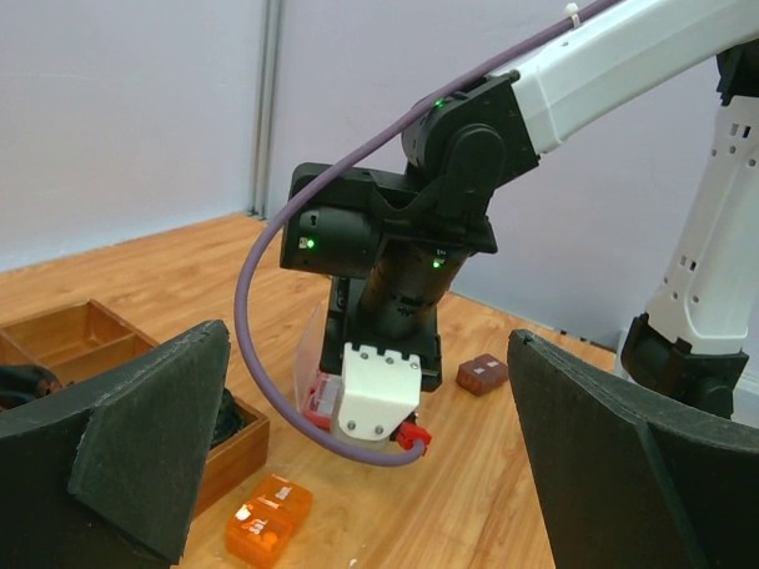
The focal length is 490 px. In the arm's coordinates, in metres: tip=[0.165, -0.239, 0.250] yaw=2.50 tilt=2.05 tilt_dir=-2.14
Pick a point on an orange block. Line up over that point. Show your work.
Orange block: at (269, 518)
Where the gripper would land: below the image
Offset right in the image ≈ -0.036 m
Offset up in the image ≈ 0.112 m
Image right, in the arm's axes = (cos(yaw), sin(yaw)) = (cos(2.50), sin(2.50)) = (-0.801, 0.598)
Image up, in the arm's axes = (-sin(yaw), cos(yaw)) = (-0.598, -0.801)
Move = offset right × image right + offset up × image up = -0.036 × (-0.801, 0.598) + 0.112 × (-0.598, -0.801) = (-0.038, -0.111) m
Target = tip + move = (0.165, -0.239) + (-0.038, -0.111) = (0.127, -0.350) m
Distance to move = √((-0.038)² + (-0.111)²) = 0.117 m
Lined up before moving (within 0.02 m)? 0.117 ≥ 0.02, so no
